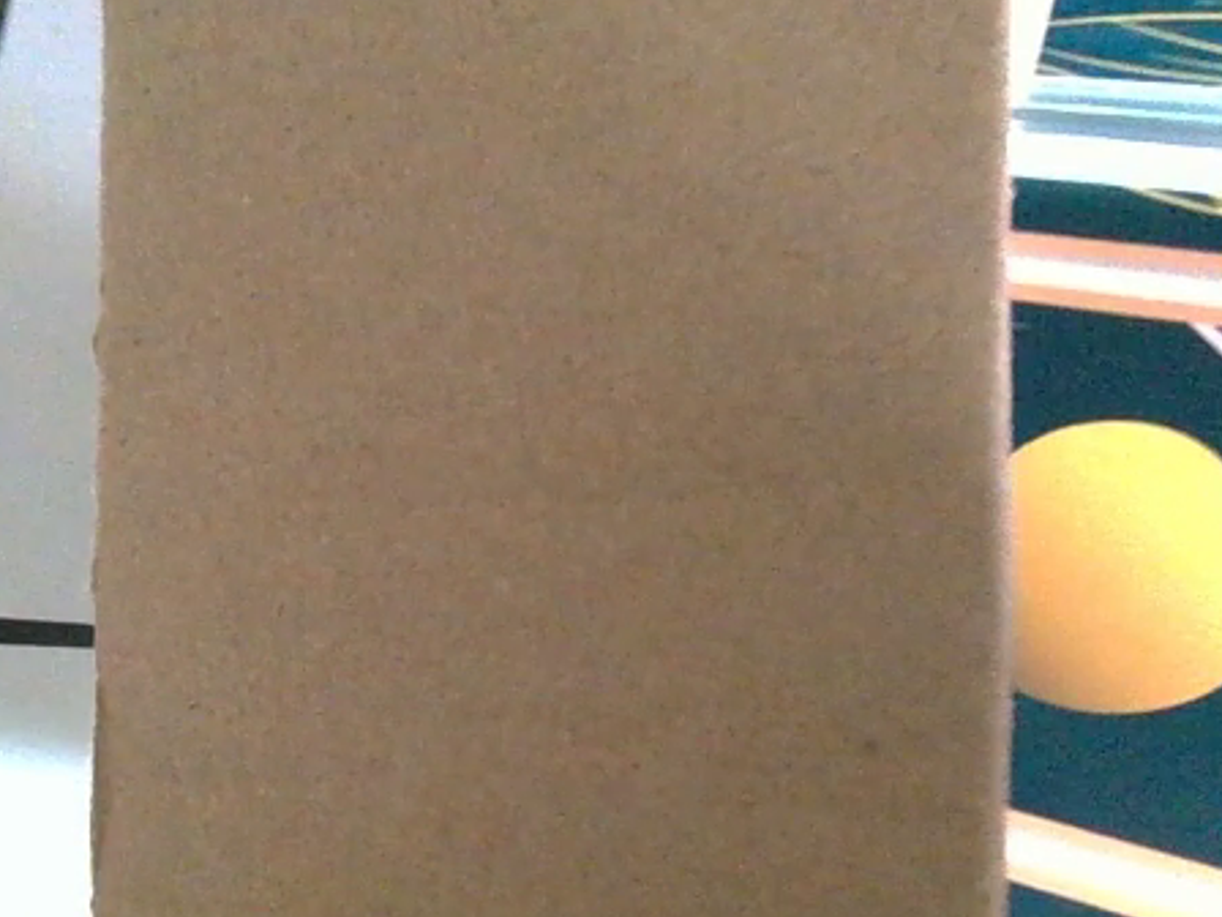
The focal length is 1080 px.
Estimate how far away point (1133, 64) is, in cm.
60.4
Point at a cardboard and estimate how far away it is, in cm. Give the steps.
Pixel: (555, 694)
Opposite edges: (99, 605), (999, 605)
Size in the image = 999 - 99 = 900 px
Physical size ≈ 4.7 cm
Distance = focal length · physical size / size in the image = 1080 · 4.7 / 900 = 5.6 cm
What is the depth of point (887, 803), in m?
0.054
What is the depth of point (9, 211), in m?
0.141
